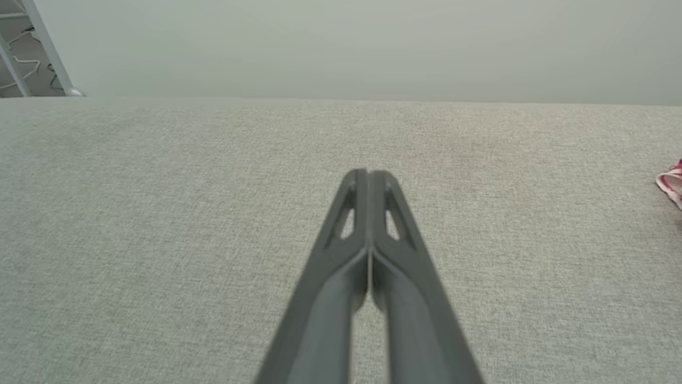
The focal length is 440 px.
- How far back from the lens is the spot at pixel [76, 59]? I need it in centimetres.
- 79.2 cm
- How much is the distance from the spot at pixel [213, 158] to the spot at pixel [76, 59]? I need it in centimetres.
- 60.3 cm
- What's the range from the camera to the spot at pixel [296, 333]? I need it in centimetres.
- 6.7 cm
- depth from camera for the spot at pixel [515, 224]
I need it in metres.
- 0.288 m
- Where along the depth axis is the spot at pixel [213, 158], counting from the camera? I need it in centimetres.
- 37.7 cm
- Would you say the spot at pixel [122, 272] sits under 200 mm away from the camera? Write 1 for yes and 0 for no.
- 0
